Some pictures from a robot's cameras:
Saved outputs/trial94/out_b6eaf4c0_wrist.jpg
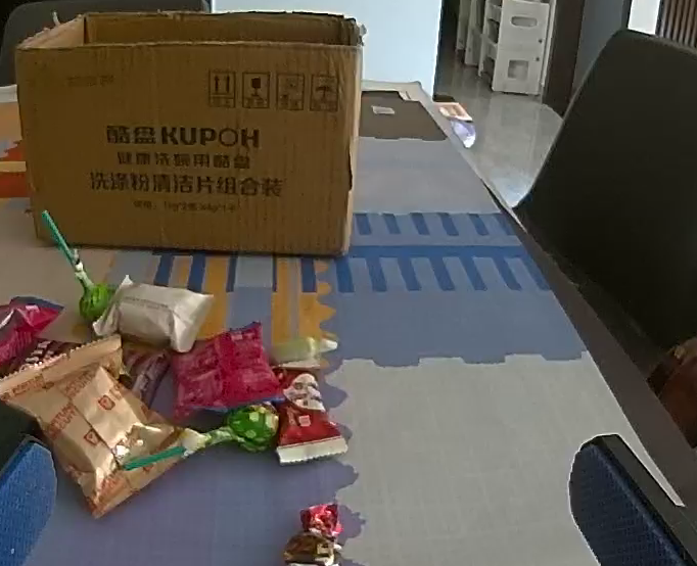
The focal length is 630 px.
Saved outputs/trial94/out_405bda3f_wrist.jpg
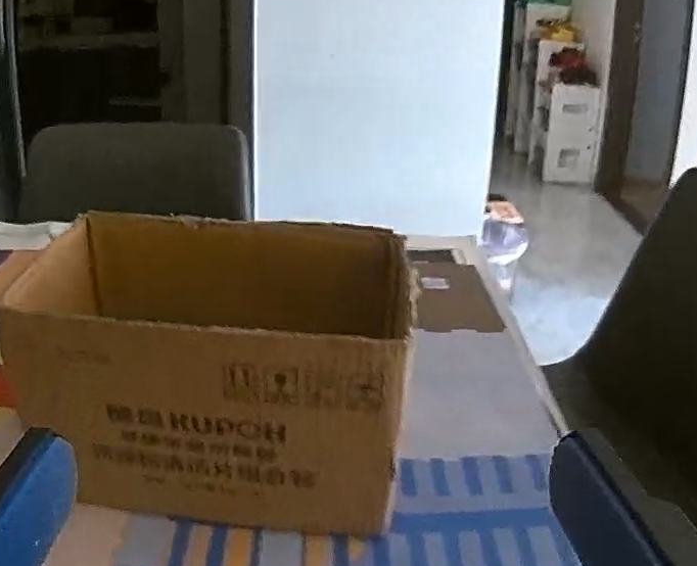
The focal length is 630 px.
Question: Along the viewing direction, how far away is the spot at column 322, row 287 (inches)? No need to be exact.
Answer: Estimated at 18 inches.

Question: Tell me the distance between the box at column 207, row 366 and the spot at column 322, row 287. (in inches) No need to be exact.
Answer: approx 6 inches

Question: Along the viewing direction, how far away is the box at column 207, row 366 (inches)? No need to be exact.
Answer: Looks like 13 inches.

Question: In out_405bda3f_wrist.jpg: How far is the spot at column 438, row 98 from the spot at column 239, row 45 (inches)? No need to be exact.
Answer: I'd say 20 inches.

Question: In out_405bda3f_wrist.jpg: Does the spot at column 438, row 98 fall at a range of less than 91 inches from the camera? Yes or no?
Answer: yes

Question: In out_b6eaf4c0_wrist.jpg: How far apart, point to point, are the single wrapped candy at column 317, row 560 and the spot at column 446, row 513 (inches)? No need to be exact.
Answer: They're about 3 inches apart.

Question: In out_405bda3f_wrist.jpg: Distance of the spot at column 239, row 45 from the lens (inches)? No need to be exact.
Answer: Close to 57 inches.

